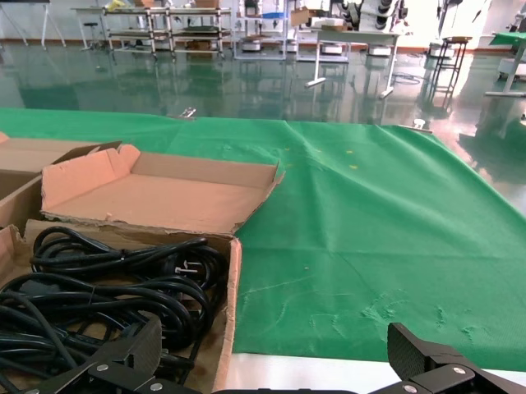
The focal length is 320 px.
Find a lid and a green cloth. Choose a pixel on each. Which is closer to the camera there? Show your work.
Lid: at (126, 185), depth: about 45.9 cm
Green cloth: at (379, 231), depth: about 38.5 cm
Depths: 38.5 < 45.9
Closer to the camera: green cloth
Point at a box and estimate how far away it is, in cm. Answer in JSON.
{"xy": [25, 156], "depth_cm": 54.6}
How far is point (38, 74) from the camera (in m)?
3.791
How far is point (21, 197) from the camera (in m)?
0.368
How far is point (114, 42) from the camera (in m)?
4.849
